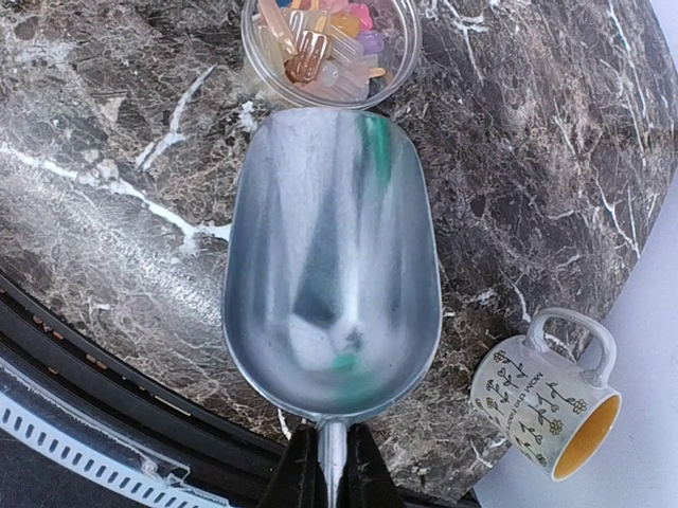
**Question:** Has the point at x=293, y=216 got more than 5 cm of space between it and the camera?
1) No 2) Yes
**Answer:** 2) Yes

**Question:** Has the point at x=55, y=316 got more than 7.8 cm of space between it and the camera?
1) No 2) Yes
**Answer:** 2) Yes

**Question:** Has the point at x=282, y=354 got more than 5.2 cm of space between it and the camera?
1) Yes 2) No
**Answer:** 1) Yes

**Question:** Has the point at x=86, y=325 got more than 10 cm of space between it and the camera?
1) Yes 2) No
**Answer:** 1) Yes

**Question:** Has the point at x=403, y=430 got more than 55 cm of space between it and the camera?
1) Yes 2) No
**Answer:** 2) No

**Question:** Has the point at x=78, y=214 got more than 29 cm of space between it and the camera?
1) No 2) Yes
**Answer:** 1) No

